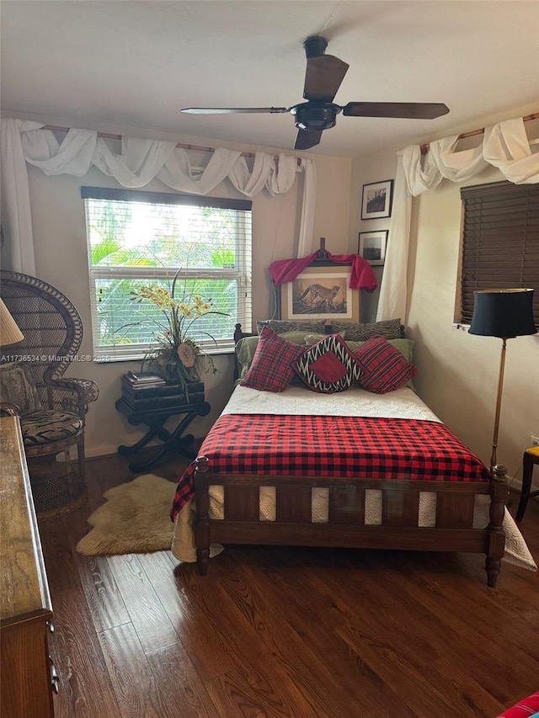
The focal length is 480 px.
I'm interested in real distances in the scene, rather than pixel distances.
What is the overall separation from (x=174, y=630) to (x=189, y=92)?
2.79 meters

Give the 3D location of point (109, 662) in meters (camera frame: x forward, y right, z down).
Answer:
(1.78, -0.59, 1.13)

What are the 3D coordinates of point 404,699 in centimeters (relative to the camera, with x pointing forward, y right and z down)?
(164, 46, 117)

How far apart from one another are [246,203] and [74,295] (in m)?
1.57

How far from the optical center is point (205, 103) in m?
2.99

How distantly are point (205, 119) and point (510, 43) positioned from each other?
190cm

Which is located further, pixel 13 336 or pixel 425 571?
pixel 425 571

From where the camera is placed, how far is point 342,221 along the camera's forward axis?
176 inches

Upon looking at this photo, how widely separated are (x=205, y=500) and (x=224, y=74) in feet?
7.20

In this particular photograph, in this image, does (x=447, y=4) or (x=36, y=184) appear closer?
(x=447, y=4)

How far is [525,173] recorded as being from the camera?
2.81 m

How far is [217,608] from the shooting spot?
207 cm

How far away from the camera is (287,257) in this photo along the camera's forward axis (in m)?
4.27

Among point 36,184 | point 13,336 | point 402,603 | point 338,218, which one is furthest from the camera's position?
point 338,218

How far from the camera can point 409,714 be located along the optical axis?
1.58 meters

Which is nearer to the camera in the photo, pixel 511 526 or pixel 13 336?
pixel 13 336

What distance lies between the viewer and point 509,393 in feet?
10.6

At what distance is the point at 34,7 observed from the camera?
1890 mm

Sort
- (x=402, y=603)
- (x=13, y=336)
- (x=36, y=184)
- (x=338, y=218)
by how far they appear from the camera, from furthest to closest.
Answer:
(x=338, y=218) → (x=36, y=184) → (x=402, y=603) → (x=13, y=336)

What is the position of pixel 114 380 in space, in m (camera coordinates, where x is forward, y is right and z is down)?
(3.69, -1.19, 0.17)

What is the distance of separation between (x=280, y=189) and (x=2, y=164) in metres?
2.06

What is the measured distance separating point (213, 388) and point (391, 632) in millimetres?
2534

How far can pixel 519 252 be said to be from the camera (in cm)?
311
